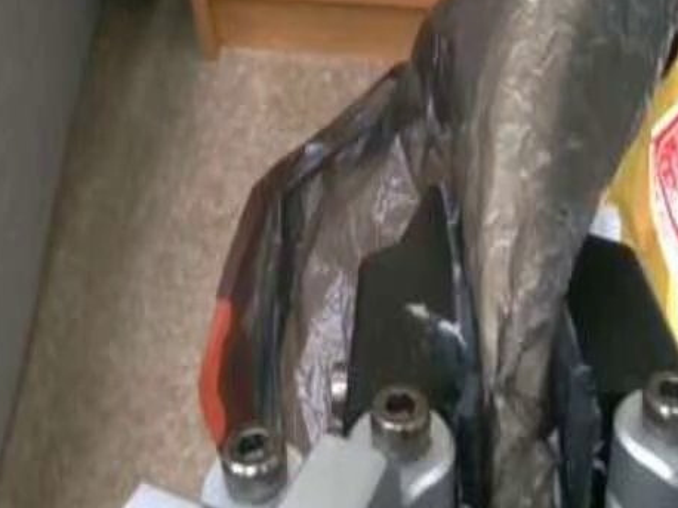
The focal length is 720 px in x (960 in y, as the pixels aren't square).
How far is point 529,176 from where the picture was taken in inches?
4.66

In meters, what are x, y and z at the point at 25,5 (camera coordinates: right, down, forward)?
(-0.218, -0.131, 0.512)

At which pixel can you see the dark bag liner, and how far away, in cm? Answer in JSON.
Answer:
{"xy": [557, 43], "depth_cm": 12.6}

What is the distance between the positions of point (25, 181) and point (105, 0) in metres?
0.231

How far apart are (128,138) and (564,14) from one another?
544 millimetres

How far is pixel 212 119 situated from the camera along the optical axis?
63.3 cm

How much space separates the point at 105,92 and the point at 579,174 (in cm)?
59.1

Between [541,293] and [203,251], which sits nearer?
[541,293]

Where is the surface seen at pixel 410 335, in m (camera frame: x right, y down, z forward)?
(0.011, 0.010, 0.114)

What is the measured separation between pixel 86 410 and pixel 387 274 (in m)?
0.431

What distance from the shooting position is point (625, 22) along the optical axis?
0.433 ft

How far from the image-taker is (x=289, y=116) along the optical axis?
2.074ft

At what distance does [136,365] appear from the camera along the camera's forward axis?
1.718 feet

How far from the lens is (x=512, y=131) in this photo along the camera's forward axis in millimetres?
121

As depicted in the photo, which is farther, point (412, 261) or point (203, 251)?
point (203, 251)

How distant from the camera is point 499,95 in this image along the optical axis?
0.125 m

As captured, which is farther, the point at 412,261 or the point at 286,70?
the point at 286,70

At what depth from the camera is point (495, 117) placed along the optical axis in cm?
12.3
